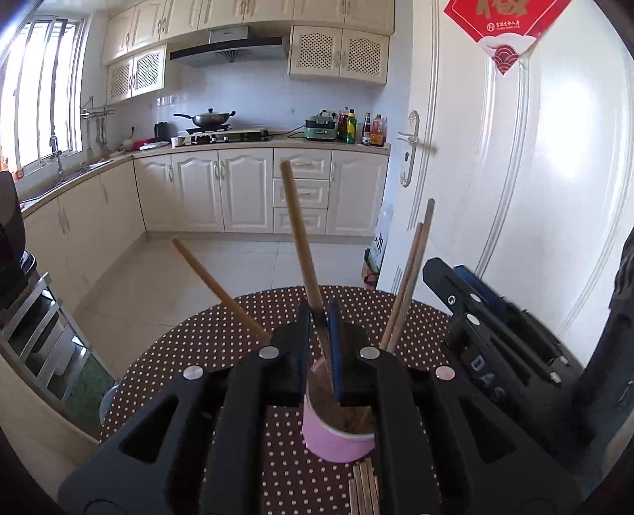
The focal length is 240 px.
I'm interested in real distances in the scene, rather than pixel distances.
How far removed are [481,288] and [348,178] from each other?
163.9cm

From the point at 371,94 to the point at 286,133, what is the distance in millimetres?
791

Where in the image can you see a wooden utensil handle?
[296, 230]

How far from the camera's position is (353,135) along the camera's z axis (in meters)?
1.698

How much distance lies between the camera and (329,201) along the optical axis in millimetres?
1780

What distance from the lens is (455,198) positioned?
1.705 feet

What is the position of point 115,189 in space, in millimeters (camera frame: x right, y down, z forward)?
(-1476, -401, 1292)

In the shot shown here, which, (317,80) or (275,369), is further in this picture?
(317,80)

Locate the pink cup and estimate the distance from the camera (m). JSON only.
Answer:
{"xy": [337, 440], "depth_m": 0.126}

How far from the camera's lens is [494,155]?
1.232 feet

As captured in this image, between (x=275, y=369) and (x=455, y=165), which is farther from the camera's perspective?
(x=455, y=165)

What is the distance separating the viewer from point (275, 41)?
122.1 centimetres

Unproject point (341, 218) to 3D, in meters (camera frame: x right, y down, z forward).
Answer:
(0.168, -0.204, 1.856)

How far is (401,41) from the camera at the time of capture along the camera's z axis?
46.56 inches

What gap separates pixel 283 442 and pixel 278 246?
1.709m

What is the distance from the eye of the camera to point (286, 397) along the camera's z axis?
0.065 metres

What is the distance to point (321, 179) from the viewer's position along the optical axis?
5.533 ft

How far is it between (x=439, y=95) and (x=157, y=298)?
5.478 feet

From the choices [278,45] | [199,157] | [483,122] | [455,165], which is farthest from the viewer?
[199,157]
